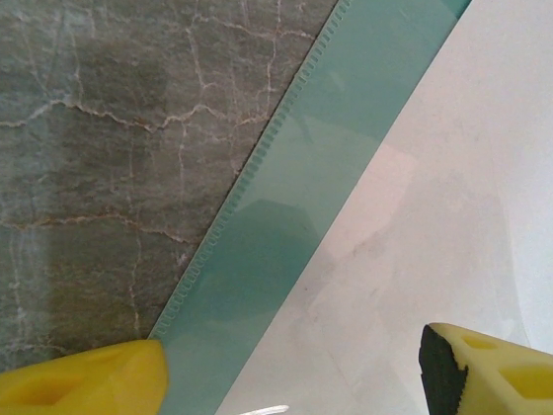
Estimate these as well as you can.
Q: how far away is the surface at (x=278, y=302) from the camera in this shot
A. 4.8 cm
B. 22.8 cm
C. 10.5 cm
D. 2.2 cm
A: C. 10.5 cm
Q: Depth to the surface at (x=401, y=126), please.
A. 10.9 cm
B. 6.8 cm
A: A. 10.9 cm
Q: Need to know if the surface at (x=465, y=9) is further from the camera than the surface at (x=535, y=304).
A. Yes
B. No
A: B. No
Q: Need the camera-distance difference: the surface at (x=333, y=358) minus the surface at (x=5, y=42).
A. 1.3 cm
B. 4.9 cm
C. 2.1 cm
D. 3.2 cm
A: B. 4.9 cm
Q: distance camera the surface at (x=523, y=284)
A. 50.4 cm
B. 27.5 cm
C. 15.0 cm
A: C. 15.0 cm
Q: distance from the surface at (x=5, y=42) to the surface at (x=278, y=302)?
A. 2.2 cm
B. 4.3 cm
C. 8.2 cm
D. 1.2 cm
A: C. 8.2 cm
